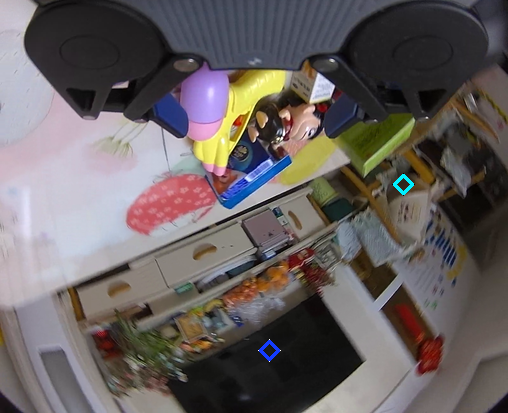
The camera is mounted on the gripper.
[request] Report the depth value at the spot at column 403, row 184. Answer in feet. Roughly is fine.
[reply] 5 ft
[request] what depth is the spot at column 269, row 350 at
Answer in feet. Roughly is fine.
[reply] 4 ft
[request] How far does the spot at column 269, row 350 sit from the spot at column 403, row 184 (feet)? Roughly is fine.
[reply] 5 ft
